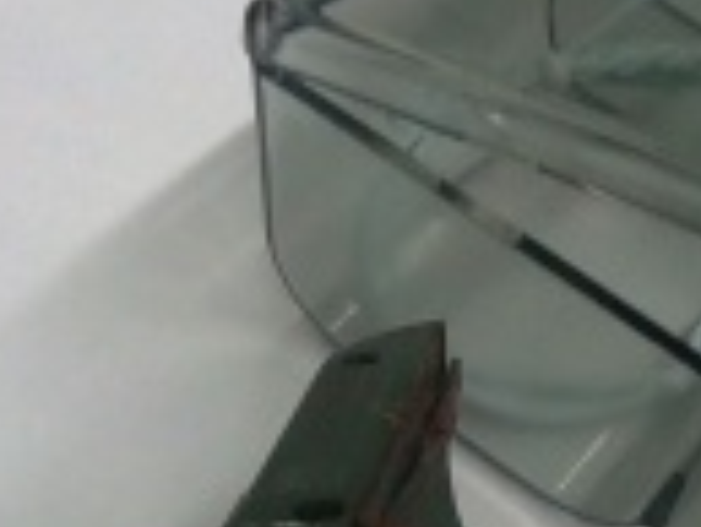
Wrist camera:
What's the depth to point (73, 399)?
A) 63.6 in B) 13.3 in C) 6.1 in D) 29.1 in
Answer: C
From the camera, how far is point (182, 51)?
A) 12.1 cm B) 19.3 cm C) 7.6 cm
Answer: B
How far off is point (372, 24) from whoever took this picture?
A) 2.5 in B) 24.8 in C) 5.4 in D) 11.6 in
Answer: C
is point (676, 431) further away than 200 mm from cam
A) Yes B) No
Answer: B
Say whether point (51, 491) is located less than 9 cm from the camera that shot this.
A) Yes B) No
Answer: B
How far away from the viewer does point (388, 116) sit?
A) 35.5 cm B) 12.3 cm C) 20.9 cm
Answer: B
